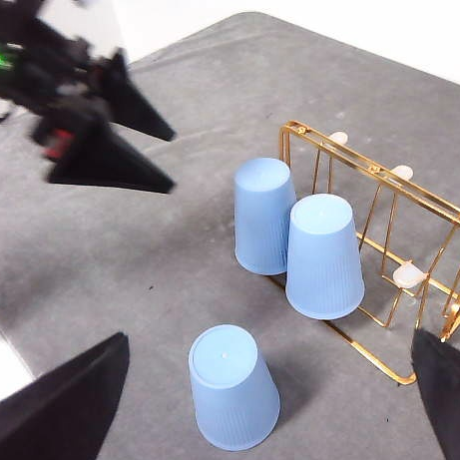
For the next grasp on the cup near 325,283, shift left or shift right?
Right.
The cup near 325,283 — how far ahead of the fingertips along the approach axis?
0.272 meters.
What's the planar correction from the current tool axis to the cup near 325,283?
Right: 0.052 meters, down: 0.120 meters.
